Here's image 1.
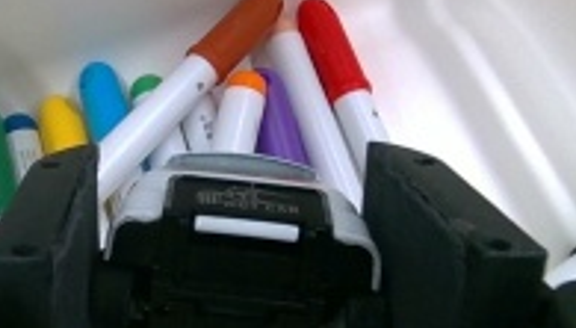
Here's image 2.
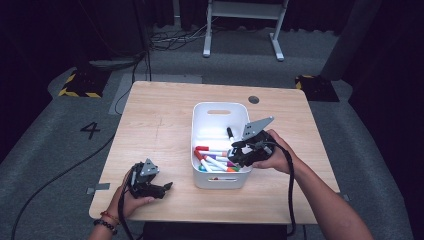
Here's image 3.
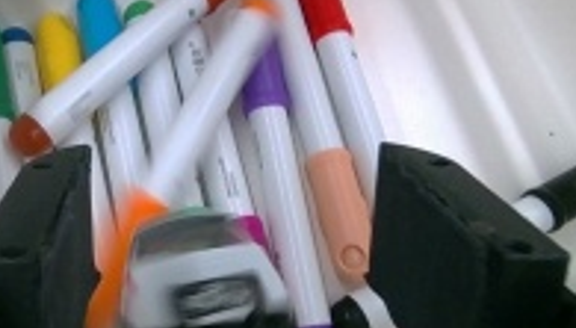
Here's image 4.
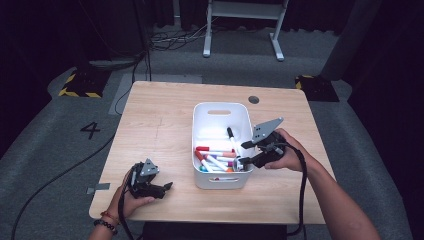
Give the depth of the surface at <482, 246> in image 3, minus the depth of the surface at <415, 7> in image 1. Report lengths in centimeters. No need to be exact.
-21cm.
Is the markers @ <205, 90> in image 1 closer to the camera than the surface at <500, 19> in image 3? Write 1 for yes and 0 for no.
1
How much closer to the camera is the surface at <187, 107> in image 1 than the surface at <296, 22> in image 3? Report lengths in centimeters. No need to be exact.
4cm.
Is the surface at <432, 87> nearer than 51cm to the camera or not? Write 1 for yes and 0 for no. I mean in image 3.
1
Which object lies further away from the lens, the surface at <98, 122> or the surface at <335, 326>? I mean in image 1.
The surface at <98, 122>.
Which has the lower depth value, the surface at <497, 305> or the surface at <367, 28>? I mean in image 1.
The surface at <497, 305>.
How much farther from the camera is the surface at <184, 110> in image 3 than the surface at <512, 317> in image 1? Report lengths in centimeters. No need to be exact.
15cm.
